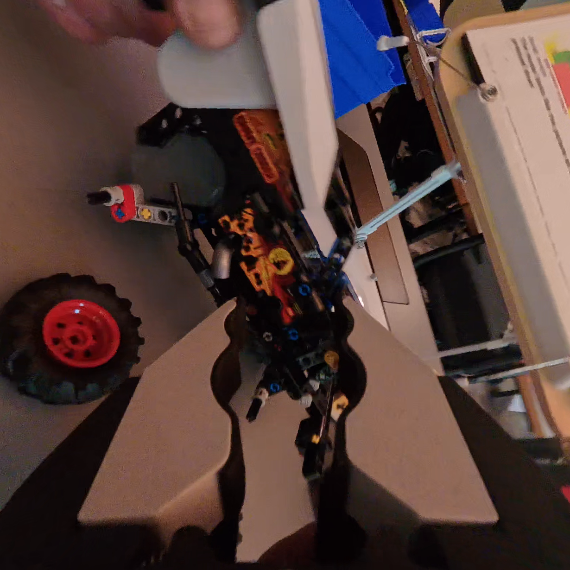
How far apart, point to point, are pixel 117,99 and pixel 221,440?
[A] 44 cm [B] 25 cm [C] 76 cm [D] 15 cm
B
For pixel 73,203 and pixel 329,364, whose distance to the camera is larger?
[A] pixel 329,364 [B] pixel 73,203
B
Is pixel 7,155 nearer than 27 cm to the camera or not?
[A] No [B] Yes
B
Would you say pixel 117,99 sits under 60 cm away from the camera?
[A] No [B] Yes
B
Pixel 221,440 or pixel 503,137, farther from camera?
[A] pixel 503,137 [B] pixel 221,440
A
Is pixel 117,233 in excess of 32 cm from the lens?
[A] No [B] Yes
A
